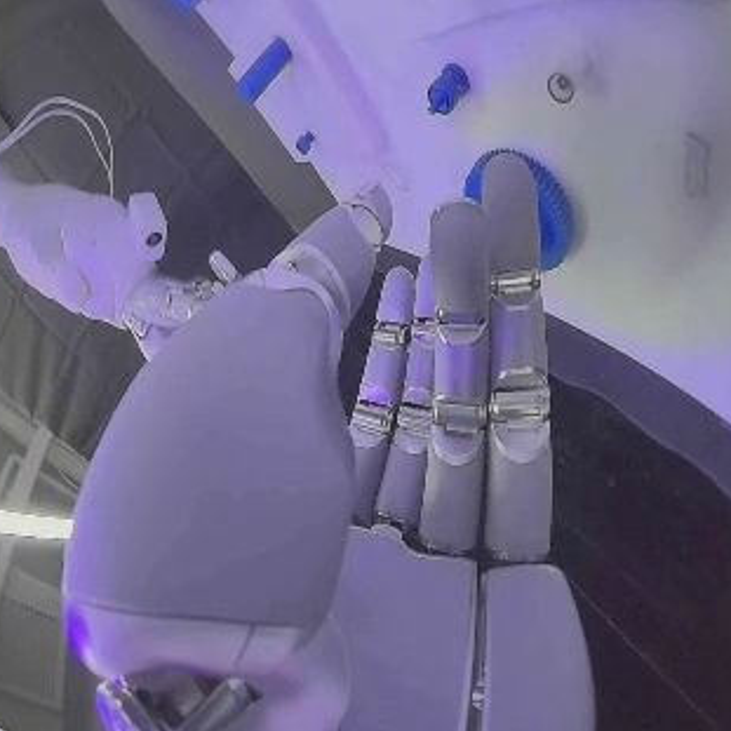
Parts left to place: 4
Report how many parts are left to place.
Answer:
4 parts
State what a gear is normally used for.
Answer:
Transmitting rotation between machine parts.
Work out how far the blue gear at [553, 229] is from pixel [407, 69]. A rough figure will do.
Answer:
93 millimeters
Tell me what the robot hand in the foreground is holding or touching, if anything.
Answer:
It seems to be touching a round, ridged blue part with a fingertip.
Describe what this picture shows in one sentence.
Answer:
A pale robotic hand with jointed fingers reaches over a light-coloured table with several blue parts on it, while another robotic hand is visible at the left.
